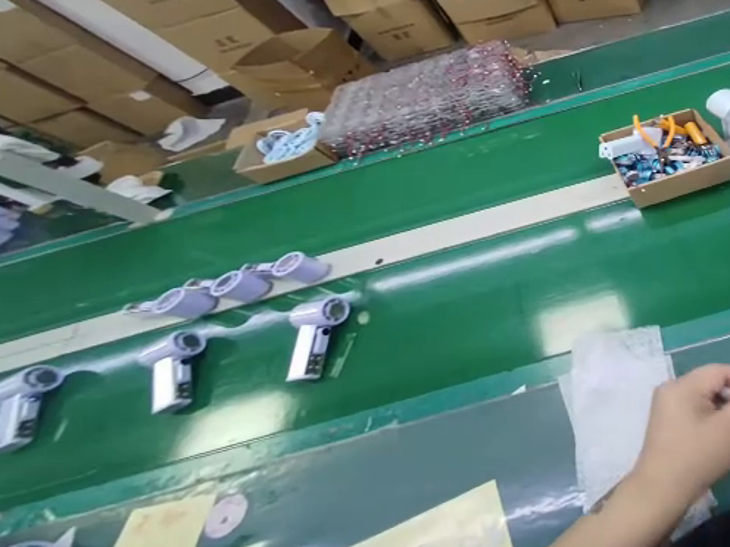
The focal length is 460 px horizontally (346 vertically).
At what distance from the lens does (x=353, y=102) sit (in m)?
1.257

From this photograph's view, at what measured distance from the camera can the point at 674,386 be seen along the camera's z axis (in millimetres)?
299

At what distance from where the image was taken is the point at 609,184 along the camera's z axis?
78.4 cm

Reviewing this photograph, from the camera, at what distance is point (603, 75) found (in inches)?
36.73

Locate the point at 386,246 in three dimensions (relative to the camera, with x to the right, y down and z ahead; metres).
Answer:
(0.024, -0.061, 1.000)

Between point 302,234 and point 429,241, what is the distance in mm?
510

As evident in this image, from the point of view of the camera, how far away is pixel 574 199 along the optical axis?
2.642 ft

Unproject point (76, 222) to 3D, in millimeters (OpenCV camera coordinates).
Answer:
(-635, -202, 1713)

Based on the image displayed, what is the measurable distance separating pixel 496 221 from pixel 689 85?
2.164 ft

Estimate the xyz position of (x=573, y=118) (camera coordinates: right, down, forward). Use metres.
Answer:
(0.404, -0.464, 1.006)

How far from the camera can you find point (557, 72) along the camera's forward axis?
991 mm

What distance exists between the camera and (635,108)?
94.0 cm

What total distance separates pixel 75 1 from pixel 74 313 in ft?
7.748

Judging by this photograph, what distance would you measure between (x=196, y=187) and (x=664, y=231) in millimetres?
1314

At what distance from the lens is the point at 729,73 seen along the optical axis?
84.0 centimetres

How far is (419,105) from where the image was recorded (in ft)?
3.609

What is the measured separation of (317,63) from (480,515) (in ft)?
8.281
